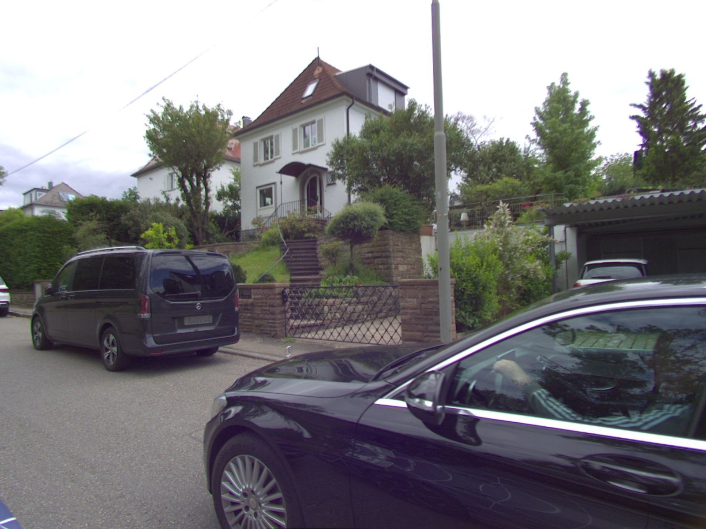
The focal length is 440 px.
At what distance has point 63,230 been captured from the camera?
65.6 feet

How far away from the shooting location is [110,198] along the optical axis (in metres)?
21.7

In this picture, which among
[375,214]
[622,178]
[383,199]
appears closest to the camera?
[375,214]

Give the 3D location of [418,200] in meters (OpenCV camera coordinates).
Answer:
(2.26, -2.20, 15.68)

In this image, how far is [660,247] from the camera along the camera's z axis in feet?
47.4

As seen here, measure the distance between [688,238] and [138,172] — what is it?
34.8 metres

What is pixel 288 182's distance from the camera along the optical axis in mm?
23614

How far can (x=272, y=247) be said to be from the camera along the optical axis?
57.2 feet

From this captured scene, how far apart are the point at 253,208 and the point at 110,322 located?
63.4 feet

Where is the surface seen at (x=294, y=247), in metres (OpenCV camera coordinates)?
(-2.31, -0.63, 16.99)

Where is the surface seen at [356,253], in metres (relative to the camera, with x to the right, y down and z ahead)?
(0.09, -0.37, 14.93)

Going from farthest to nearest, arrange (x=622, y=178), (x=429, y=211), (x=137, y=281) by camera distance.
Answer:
(x=622, y=178) > (x=429, y=211) > (x=137, y=281)

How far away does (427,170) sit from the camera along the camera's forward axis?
15032 millimetres

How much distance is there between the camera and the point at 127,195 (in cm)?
2386

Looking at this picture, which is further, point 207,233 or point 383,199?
point 207,233

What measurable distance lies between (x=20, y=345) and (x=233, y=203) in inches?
934

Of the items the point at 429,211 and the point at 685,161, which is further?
the point at 685,161

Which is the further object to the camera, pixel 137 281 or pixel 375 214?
pixel 375 214

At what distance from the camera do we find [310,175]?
75.1ft

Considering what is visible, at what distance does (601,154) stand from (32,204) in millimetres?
57507

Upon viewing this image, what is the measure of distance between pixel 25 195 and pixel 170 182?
121ft

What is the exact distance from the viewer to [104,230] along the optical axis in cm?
2182

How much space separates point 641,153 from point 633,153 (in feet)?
22.2
